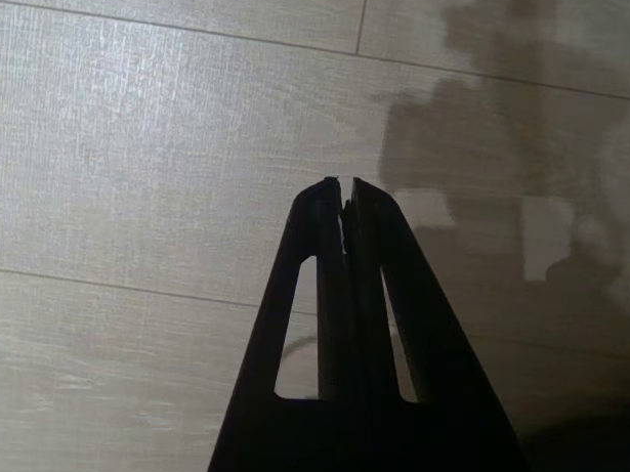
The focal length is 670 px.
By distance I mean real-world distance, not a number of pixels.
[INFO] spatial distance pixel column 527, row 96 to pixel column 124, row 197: 0.30 m
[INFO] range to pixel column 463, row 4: 0.46 m
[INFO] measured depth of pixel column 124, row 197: 0.49 m
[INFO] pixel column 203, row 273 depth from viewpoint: 0.51 m
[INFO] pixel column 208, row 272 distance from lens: 0.51 m
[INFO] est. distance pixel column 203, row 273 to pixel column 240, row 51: 0.17 m
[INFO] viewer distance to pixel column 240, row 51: 0.46 m
